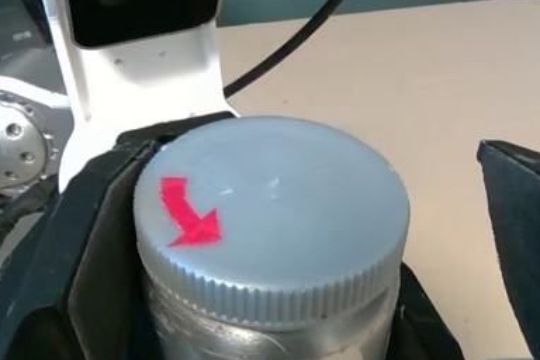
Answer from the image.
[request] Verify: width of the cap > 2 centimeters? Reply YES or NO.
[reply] YES
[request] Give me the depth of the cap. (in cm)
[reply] Approximately 9.8 centimeters
